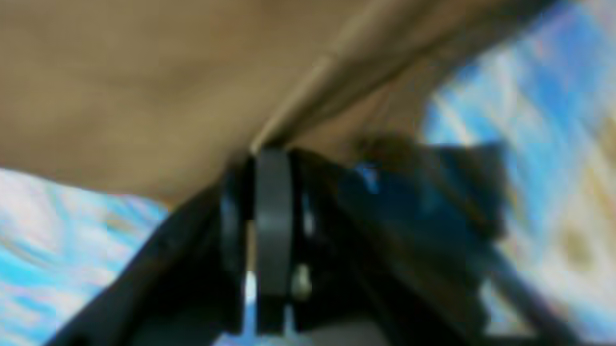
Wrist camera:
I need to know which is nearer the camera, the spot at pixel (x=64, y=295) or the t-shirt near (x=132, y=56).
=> Looks like the t-shirt near (x=132, y=56).
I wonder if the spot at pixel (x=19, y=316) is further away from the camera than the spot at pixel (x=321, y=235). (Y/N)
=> Y
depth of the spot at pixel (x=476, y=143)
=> I'd say 14.4 cm.
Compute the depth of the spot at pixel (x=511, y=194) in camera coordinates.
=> I'd say 14.8 cm.
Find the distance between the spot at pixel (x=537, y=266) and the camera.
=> Estimated at 15.1 cm.
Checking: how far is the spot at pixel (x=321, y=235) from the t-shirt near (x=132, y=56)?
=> About 11.9 cm.
